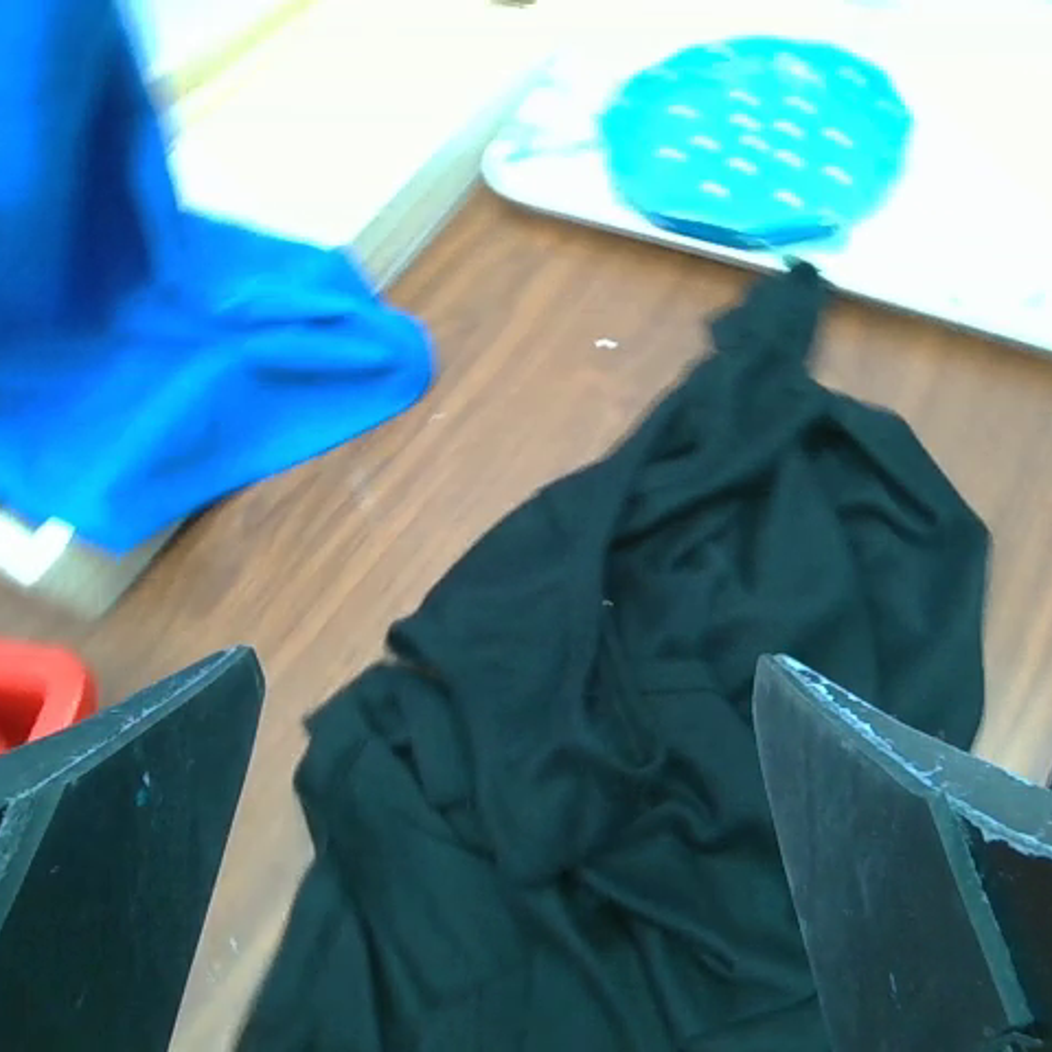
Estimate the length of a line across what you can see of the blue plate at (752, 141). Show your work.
True span ≈ 18.2 cm
Opposite edges: (605, 143), (906, 143)
Span in pixels = 906 - 605 = 301 px
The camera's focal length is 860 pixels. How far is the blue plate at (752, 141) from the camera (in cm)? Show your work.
Depth = focal length * true span / span in pixels = 860 * 18.2 / 301 = 52.0 cm
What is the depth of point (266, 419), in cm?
44.5
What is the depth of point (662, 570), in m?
0.37
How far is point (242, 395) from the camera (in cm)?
43.3
